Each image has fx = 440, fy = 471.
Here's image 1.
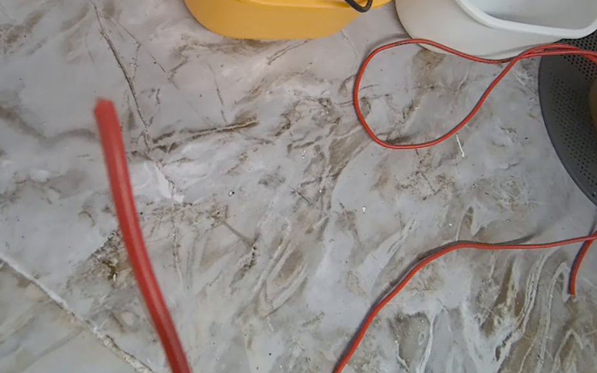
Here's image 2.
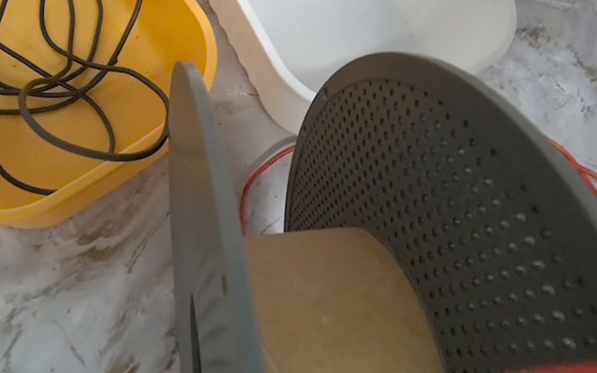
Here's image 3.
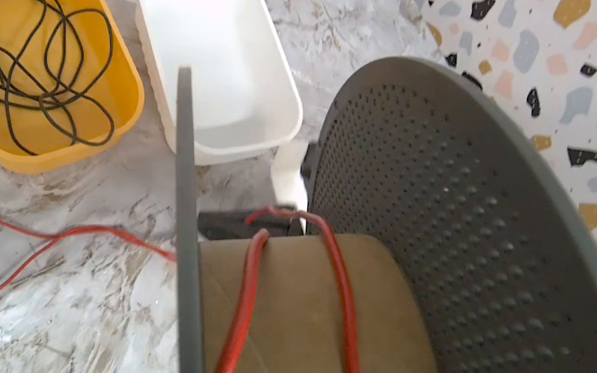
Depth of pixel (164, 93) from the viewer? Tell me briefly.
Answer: Roughly 17.0 inches.
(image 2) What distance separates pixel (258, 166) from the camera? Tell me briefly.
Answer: 11.2 inches.
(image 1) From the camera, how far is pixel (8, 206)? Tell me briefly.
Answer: Roughly 9.0 inches.
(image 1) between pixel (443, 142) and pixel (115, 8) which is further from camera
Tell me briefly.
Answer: Pixel (443, 142) is further.
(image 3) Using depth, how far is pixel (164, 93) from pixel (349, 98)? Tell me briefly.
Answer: They're about 12.5 inches apart.
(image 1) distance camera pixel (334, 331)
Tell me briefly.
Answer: Roughly 12.2 inches.
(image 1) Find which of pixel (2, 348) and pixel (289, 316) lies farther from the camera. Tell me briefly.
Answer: Pixel (289, 316), it's more distant.
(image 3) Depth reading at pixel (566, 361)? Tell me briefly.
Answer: Approximately 3.4 inches.
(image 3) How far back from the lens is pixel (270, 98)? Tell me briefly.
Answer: Its depth is about 21.6 inches.
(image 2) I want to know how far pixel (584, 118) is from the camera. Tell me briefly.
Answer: Maybe 14.6 inches.
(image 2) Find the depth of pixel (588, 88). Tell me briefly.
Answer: About 15.1 inches.
